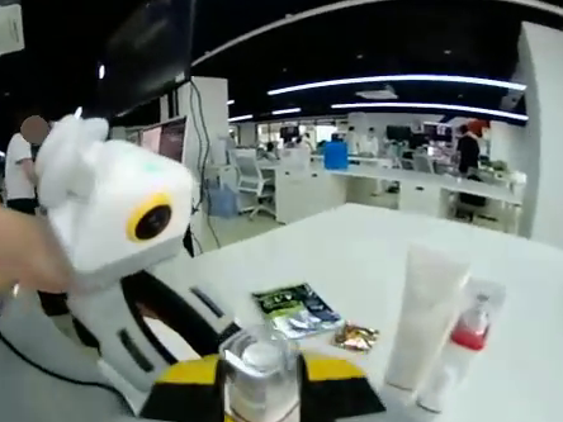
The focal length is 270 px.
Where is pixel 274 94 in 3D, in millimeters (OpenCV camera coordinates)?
(-118, -2542, 5393)

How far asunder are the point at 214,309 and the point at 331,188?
8.978 feet

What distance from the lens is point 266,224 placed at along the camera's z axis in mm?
3388

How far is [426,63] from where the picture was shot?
10.713ft

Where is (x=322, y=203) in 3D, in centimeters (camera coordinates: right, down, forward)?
(45.1, -8.7, 289.7)

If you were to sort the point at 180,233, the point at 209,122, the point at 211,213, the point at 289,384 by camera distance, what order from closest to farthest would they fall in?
the point at 289,384 → the point at 180,233 → the point at 211,213 → the point at 209,122

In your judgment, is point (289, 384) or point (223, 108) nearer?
point (289, 384)

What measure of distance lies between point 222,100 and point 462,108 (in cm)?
470.5

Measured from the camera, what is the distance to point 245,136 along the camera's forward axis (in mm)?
5529

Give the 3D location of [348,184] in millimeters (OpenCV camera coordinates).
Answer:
(791, -324, 3093)

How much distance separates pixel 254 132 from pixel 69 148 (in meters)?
5.68

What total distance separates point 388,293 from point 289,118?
5.69 meters

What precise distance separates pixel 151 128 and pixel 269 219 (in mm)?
2862

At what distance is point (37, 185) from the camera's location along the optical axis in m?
0.09

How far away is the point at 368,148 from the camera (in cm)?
488.1

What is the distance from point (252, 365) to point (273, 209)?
355.5 centimetres

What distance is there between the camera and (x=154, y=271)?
144 mm

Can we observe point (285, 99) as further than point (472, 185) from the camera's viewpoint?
Yes

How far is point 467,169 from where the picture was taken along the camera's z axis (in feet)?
10.04

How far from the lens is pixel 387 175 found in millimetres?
2592

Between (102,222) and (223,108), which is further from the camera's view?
(223,108)

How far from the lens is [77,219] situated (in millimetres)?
91

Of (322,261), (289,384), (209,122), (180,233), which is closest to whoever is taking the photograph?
(289,384)
